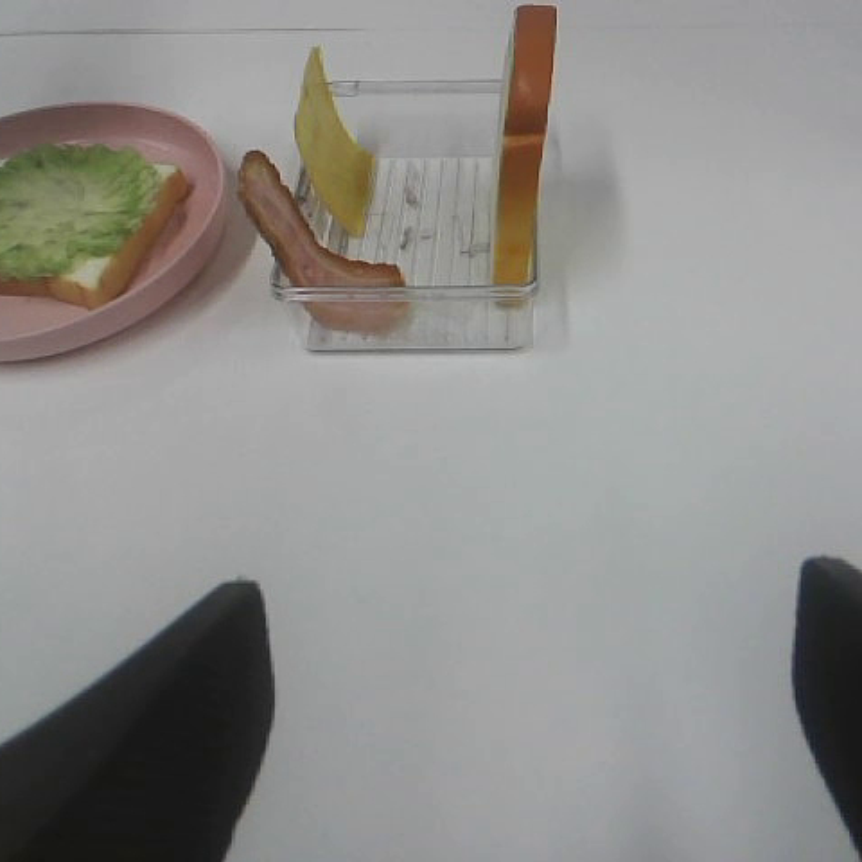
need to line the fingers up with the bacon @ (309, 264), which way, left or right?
The bacon @ (309, 264)? left.
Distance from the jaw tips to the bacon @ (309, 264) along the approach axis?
Approx. 346 mm.
